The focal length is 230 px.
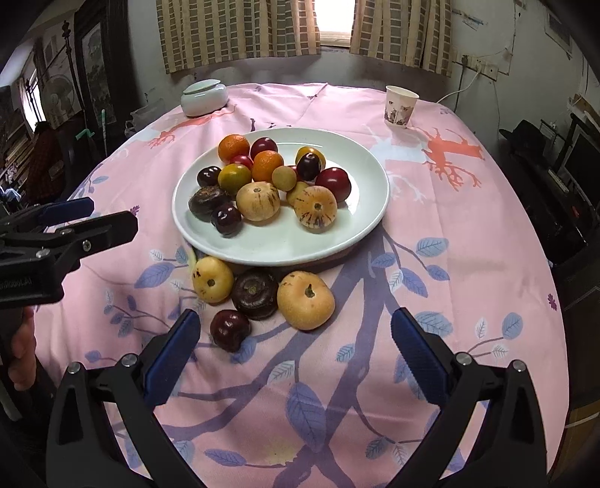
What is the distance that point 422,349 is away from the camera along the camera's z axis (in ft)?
0.25

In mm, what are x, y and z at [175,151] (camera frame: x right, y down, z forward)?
(-241, -187, 386)

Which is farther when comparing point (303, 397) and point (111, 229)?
point (303, 397)

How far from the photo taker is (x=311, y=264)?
21.7cm

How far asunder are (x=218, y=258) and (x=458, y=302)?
22.6 cm

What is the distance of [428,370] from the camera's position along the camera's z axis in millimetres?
70

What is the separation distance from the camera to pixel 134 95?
3.587 feet

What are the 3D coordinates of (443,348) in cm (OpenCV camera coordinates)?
(5.8, 4.1, 7.1)

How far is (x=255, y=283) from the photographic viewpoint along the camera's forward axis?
0.19 metres

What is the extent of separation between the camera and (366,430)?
12.2cm

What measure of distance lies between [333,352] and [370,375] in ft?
0.12

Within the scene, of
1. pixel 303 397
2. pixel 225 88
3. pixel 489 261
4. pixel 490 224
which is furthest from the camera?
pixel 225 88

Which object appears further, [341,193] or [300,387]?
[341,193]

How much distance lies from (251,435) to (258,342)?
0.08 m

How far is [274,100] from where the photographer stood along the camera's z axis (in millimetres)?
528

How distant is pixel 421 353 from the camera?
0.08 m

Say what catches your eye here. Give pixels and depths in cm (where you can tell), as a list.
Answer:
- larger yellow fruit (306, 300): 16.6 cm
- white plate (360, 222)
- orange (233, 147): 28.5 cm
- dark brown fruit (255, 294): 18.0 cm
- paper cup (400, 107): 37.2 cm
- lidded white-green jar (204, 98): 48.3 cm

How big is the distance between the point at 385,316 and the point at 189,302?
0.565 feet
